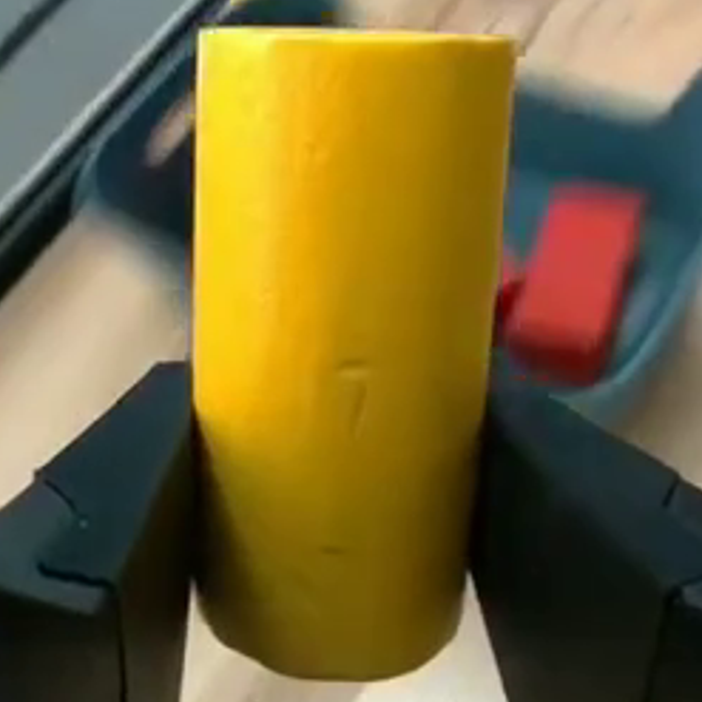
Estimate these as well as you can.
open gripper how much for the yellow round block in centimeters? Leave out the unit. 2.8
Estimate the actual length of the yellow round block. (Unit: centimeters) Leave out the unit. 5.9
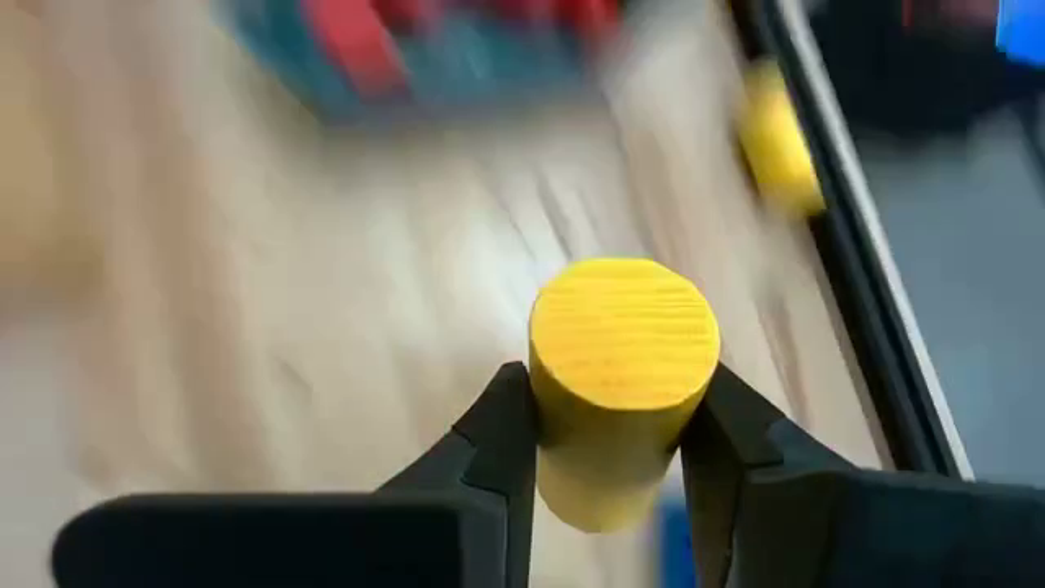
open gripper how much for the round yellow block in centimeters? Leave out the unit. 2.6
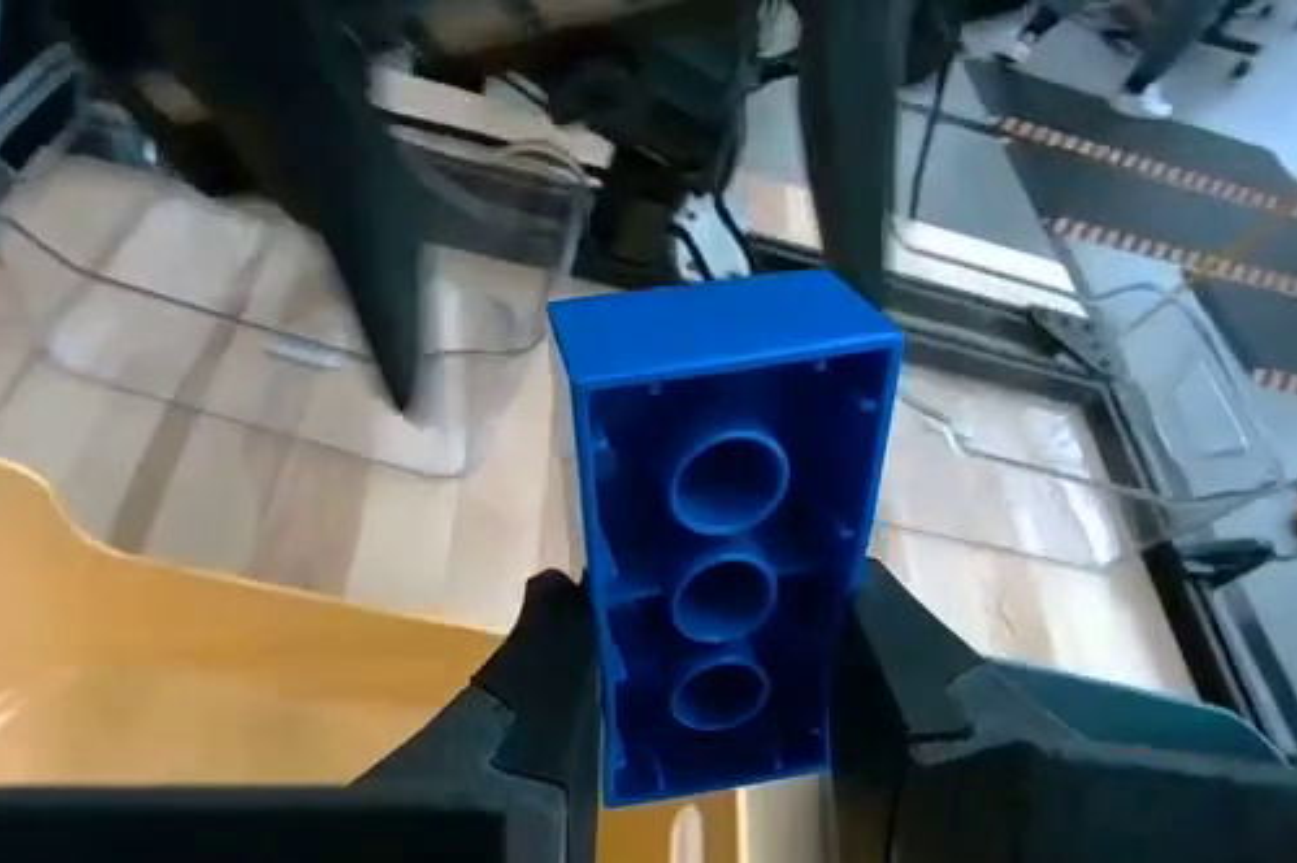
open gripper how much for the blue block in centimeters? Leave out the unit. 2.9
